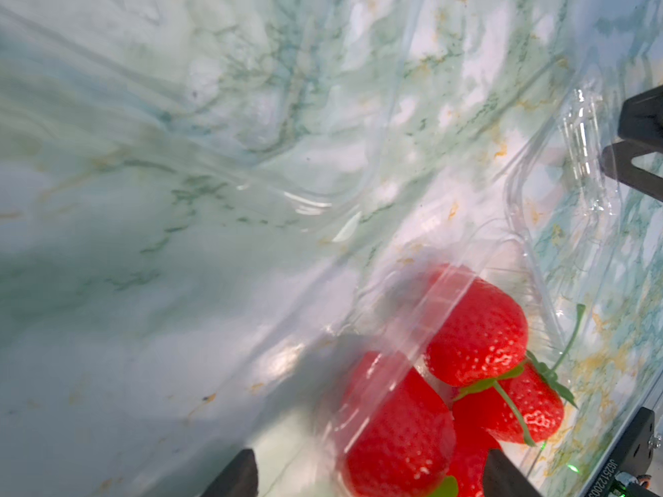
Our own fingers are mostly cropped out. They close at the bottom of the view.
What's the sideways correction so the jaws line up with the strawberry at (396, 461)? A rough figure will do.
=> right by 1 cm
